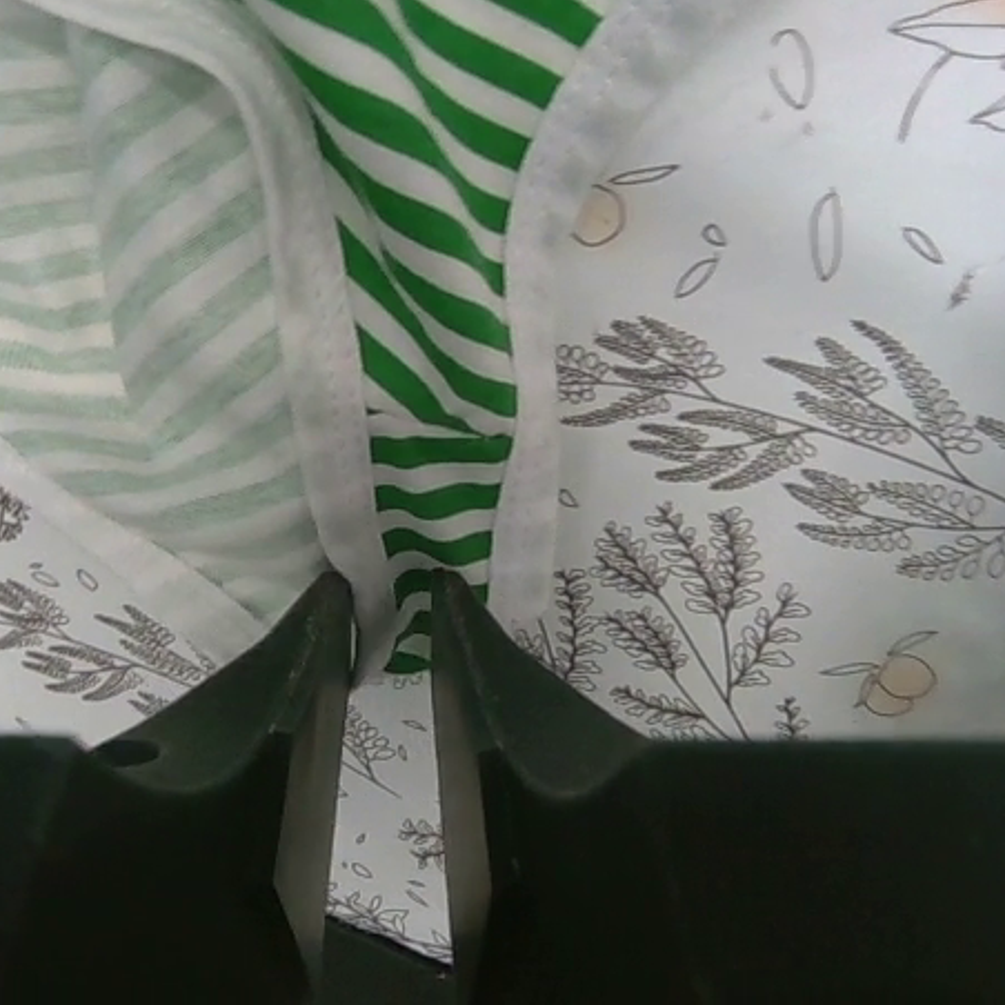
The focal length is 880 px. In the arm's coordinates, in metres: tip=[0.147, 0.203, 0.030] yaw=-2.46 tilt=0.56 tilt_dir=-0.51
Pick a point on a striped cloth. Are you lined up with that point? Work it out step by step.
Striped cloth: pixel (428, 47)
Where the gripper would land: (401, 569)
Gap right in the image ≈ 0.005 m
Gap up in the image ≈ 0.084 m
Image right, in the arm's axes = (cos(yaw), sin(yaw)) = (cos(-2.46), sin(-2.46)) = (-0.777, -0.630)
Image up, in the arm's axes = (-sin(yaw), cos(yaw)) = (0.630, -0.777)
Move = gap right * image right + gap up * image up = 0.005 * (-0.777, -0.630) + 0.084 * (0.630, -0.777) = (0.049, -0.068) m
Target = tip + move = (0.147, 0.203) + (0.049, -0.068) = (0.196, 0.135) m
Length of the move = sqrt(0.049^2 + (-0.068)^2) = 0.084 m
Lined up (within 0.02 m)? 0.084 >= 0.02, so no
